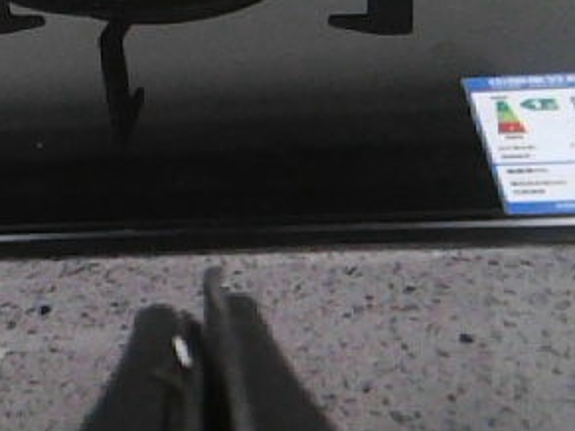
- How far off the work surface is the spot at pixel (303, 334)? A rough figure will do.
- Its height is 0 mm.
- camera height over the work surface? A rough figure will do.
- It's 145 mm up.
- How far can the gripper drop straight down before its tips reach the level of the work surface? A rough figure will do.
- I'd estimate 60 mm.
